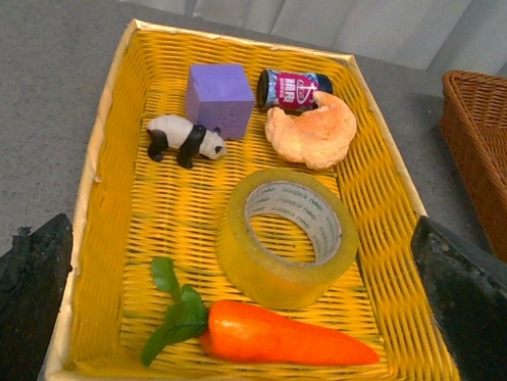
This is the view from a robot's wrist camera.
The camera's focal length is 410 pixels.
A puck slides from the yellow tray at column 143, row 209 horizontally toward the right border of the image. Will it go over the image's central vertical line? Format: JSON

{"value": "yes"}

When the basket at column 485, row 107 is dragged toward the photo's centre, which side of it trails, left or right? Format: JSON

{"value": "right"}

